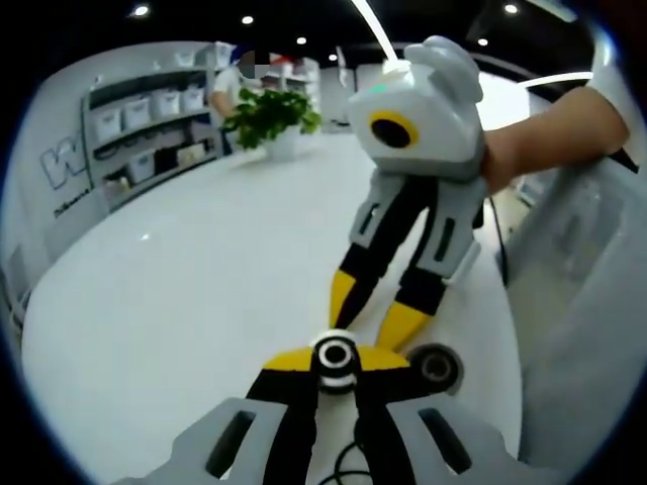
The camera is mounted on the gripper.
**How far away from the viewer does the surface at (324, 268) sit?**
22.0 cm

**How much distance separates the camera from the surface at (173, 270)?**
22.6 cm

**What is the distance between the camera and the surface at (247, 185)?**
50.0 cm

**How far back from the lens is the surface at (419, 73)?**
7.3 cm

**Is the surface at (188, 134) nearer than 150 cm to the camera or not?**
no

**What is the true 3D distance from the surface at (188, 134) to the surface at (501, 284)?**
303.2 cm

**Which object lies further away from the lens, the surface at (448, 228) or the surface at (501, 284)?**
the surface at (501, 284)

